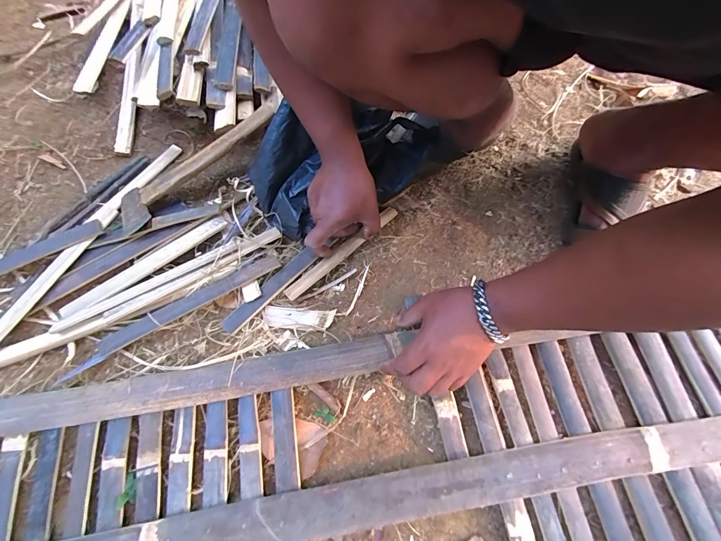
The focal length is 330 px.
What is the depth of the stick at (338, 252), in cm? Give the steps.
Edges: (286, 297), (395, 210)
Real span: about 20.7 cm
Span in the image = sqrt((395 - 286)^2 + (297 - 210)^2) = 139 px
Depth = focal length * real span / span in the image = 330 * 20.7 / 139 = 49.1 cm
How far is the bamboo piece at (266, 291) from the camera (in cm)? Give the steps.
Edges: (223, 331), (312, 251)
Real span: about 16.7 cm
Span in the image = sqrt((312 - 223)^2 + (331 - 251)^2) = 120 px
Depth = focal length * real span / span in the image = 330 * 16.7 / 120 = 45.9 cm
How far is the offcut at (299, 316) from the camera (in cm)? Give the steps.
Edges: (262, 316), (332, 321)
Real span: about 9.8 cm
Span in the image = sqrt((332 - 262)^2 + (321 - 316)^2) = 70 px
Depth = focal length * real span / span in the image = 330 * 9.8 / 70 = 46.2 cm
